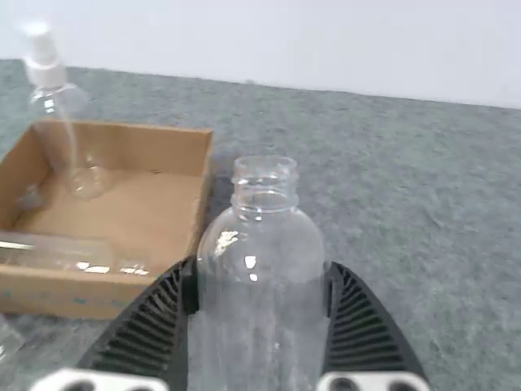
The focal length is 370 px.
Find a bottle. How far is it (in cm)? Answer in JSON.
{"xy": [263, 266], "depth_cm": 11.5}
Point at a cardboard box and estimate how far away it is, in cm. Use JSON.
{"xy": [151, 212], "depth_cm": 37.3}
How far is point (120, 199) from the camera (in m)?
0.383
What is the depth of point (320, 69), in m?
0.558
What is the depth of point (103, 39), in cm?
55.2
